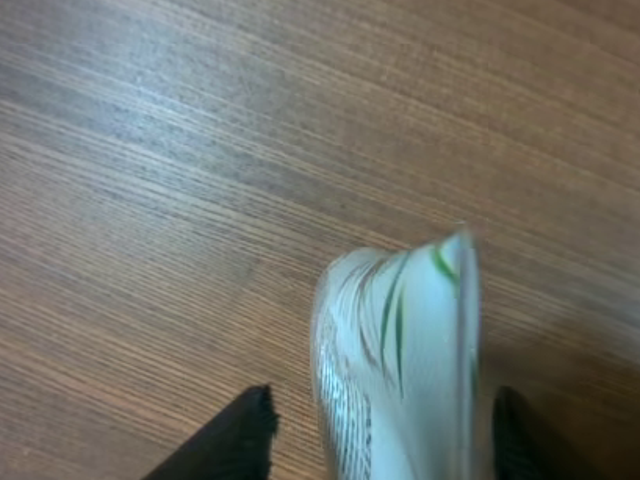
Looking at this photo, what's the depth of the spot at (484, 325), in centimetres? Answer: about 25.0 cm
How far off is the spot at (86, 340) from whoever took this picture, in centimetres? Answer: about 26.4 cm
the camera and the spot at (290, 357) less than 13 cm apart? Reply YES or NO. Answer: NO
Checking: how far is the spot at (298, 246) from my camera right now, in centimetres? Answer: about 25.5 cm
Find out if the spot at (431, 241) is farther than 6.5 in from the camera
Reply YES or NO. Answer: YES
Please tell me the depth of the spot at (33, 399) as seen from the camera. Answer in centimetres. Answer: about 26.7 cm
